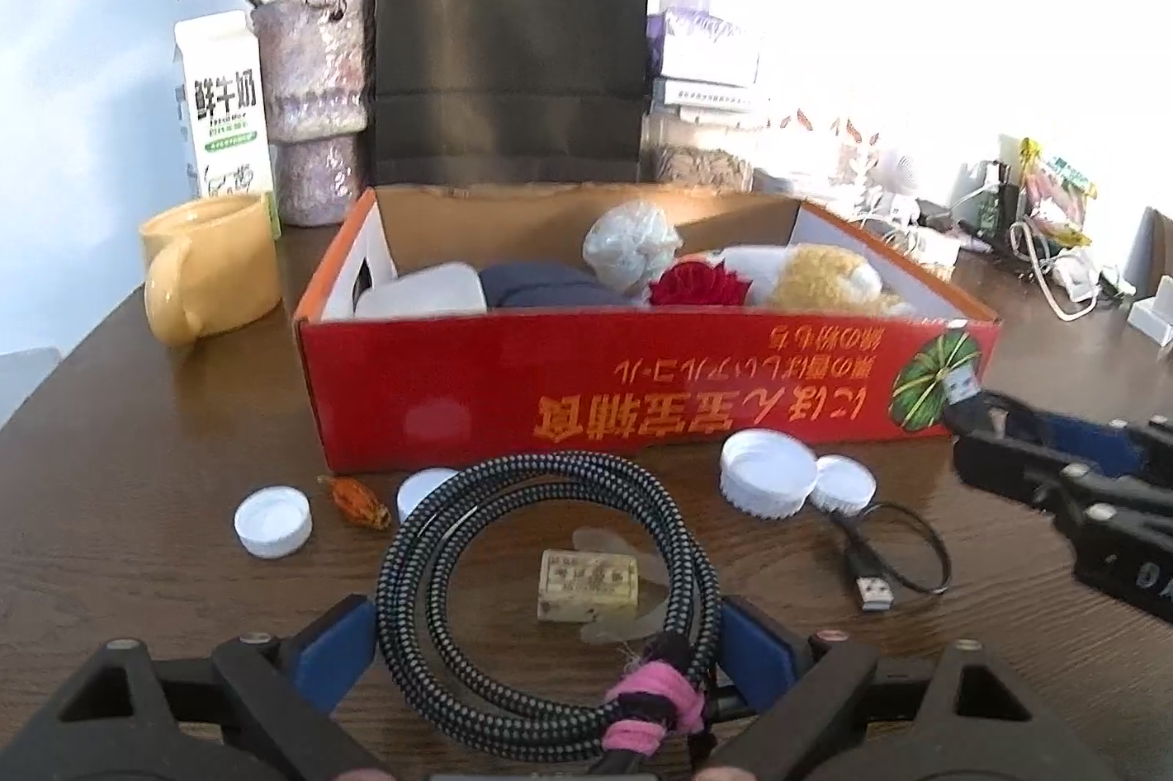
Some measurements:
Q1. If a grasp were aimed at the exact centre of this view, on which side of the gripper would the orange bud be, left or right?
A1. Left

Q2. If a radar at the camera scanned the scene, which of the yellow mug or the orange bud would give the longer echo delay?
A2. The yellow mug

Q3. With image rows numbered from the top starting at zero, is the row number of the orange bud larger than that of the yellow mug?
A3. Yes

Q4. Does the orange bud fail to be farther from the lens than the yellow mug?
A4. Yes

